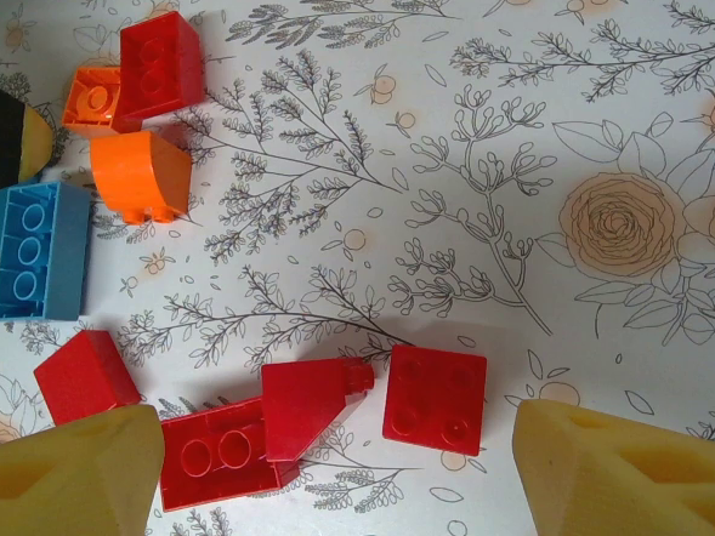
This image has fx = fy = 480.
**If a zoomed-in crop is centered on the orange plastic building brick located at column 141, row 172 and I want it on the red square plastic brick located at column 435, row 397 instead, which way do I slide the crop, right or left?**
Right.

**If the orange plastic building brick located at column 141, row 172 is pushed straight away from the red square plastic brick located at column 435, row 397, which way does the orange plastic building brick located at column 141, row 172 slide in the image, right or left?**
Left.

